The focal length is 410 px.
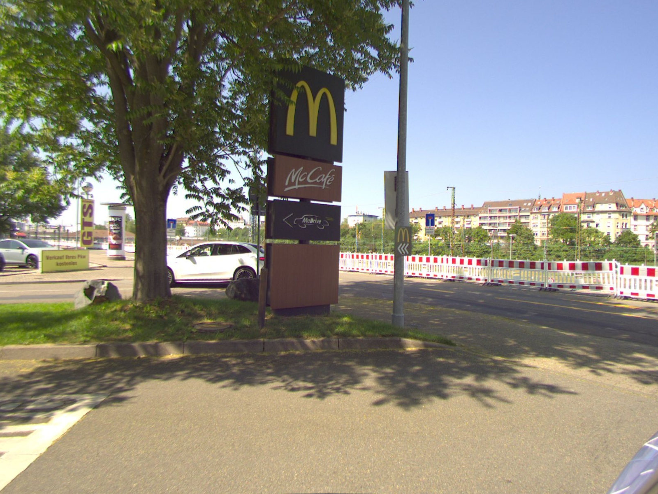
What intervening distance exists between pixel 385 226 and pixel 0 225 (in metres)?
70.1

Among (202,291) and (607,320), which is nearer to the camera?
(607,320)

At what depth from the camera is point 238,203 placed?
27.6 feet

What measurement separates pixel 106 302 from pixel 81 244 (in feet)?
58.9

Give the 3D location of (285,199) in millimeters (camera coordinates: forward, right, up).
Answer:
(7055, -760, 798)

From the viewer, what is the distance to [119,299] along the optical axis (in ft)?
23.7

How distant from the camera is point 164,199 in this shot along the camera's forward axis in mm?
6913

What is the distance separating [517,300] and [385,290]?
4306mm

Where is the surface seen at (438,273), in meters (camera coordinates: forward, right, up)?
(18.14, 4.87, -1.15)

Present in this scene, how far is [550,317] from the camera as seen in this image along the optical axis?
9756mm

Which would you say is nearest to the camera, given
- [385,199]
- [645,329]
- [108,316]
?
[108,316]

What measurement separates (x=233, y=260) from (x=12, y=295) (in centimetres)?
694

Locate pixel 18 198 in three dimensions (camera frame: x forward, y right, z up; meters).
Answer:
(8.77, -6.66, 1.01)

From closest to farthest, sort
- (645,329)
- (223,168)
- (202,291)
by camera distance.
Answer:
(223,168) < (645,329) < (202,291)

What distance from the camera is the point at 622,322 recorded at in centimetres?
919

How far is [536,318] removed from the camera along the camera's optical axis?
31.9 ft

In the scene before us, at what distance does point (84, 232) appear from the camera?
22877 mm

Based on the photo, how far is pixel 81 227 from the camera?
22.7 meters

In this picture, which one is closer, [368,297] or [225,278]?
[368,297]

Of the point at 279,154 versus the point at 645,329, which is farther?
the point at 645,329

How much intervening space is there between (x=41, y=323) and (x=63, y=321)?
27cm

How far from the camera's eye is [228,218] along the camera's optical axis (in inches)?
322

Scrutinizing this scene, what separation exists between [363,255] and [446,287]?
7.36 meters
